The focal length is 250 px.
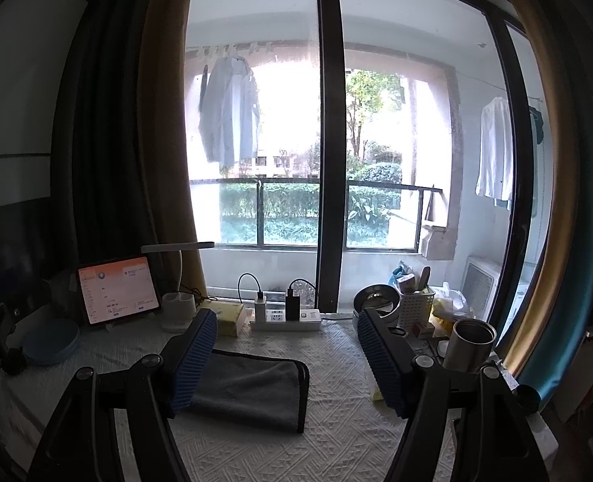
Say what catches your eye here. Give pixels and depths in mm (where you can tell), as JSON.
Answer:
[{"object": "towel", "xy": [250, 389], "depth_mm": 404}, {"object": "blue plate", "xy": [51, 340]}, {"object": "steel cup", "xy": [470, 344], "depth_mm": 306}, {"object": "tablet", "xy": [117, 290], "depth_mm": 565}]

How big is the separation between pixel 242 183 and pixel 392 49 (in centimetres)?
123.5

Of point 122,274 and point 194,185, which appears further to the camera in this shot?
point 194,185

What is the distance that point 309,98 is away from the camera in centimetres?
70.7

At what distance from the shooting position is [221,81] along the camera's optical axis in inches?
26.78

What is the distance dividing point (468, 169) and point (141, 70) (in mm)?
2297

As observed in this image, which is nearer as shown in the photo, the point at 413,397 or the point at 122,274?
the point at 413,397

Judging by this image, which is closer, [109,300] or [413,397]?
[413,397]

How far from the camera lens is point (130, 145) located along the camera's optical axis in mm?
524

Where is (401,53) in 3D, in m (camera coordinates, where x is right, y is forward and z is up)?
(0.634, 1.067, 1.115)

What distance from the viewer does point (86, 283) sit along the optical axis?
0.500m

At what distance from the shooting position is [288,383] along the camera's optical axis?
0.426 m

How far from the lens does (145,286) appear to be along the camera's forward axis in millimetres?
631

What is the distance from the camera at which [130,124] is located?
1.660ft

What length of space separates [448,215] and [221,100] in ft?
6.505

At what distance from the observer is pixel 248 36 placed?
640 mm

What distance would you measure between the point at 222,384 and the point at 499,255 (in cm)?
243.2

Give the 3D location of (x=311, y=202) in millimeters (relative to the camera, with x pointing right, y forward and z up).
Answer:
(48, 798, 125)
